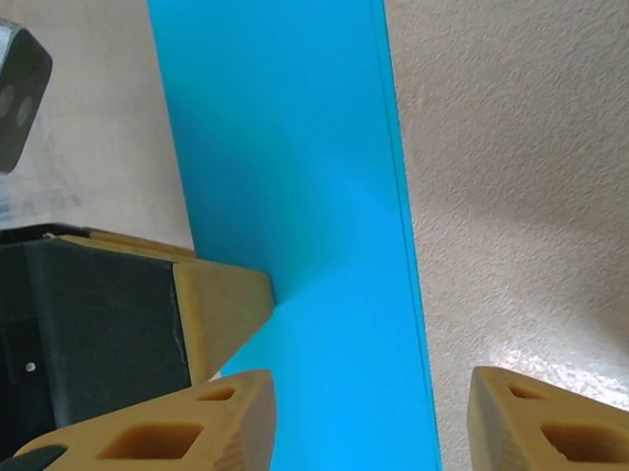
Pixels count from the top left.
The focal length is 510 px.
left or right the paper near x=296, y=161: left
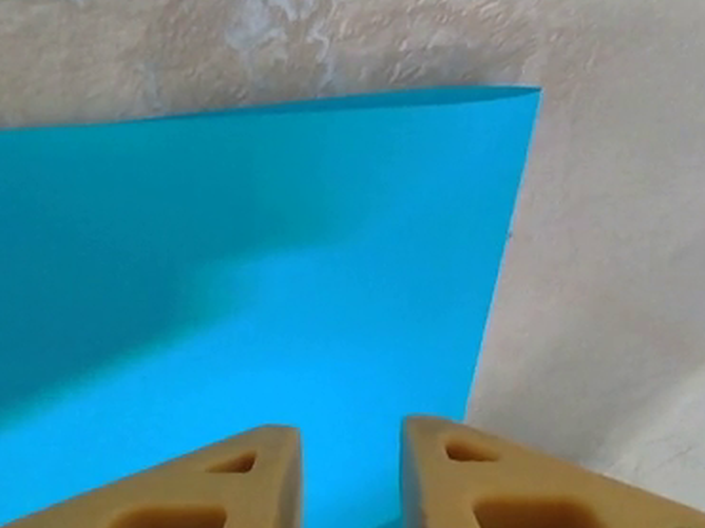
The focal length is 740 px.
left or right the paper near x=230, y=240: left
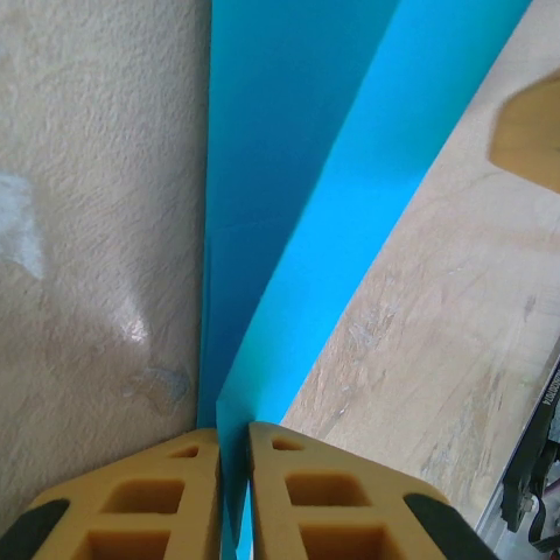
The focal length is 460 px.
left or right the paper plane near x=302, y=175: right
